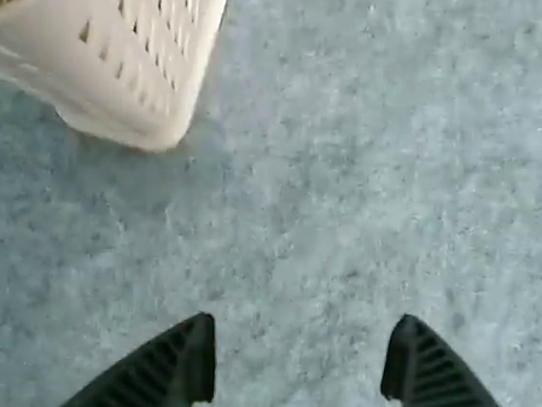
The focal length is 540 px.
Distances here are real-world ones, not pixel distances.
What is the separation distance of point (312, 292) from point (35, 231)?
0.145 meters

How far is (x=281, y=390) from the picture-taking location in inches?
10.34

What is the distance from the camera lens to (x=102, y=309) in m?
0.270

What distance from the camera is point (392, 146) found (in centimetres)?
27.2

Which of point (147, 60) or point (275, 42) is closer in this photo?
point (147, 60)

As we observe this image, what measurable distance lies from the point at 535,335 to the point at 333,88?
15.2 cm

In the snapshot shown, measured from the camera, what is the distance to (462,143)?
0.889 ft

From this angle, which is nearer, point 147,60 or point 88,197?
point 147,60

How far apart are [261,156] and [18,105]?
13.1 centimetres

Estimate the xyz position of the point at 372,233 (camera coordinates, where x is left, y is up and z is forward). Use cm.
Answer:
(-5.0, -1.5, 26.8)

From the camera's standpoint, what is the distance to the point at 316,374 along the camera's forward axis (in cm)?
26.3

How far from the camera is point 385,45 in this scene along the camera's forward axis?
0.278m

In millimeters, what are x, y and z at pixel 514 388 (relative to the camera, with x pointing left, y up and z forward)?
(-114, -87, 257)

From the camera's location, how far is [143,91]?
21.7cm

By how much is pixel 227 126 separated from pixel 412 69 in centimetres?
9.6

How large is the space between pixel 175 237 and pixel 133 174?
3.9 cm

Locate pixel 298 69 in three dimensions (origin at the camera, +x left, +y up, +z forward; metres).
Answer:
(-0.014, 0.068, 0.279)

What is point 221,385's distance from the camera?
0.264m

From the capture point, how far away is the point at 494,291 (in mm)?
263

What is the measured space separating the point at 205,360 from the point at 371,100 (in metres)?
0.190

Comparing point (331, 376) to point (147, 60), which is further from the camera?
point (331, 376)
